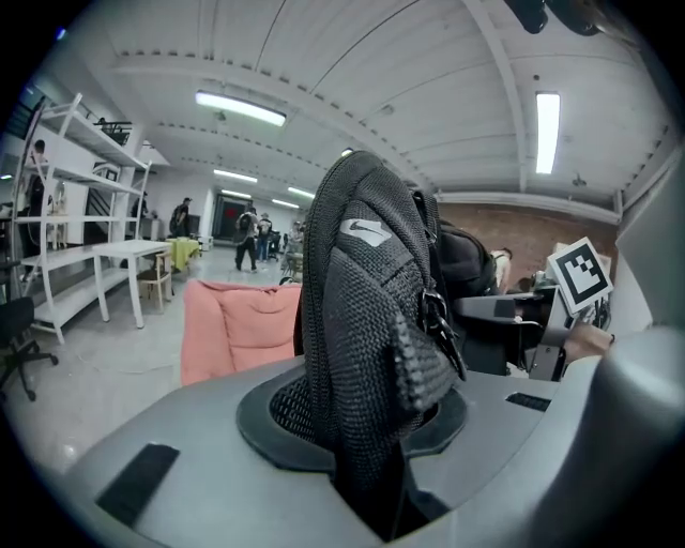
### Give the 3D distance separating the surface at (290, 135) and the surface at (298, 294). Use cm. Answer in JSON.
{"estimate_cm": 324}

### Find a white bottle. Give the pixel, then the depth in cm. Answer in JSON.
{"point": null, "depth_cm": null}

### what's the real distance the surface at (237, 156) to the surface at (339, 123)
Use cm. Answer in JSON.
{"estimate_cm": 325}

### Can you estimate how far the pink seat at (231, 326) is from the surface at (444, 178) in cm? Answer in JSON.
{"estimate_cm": 399}

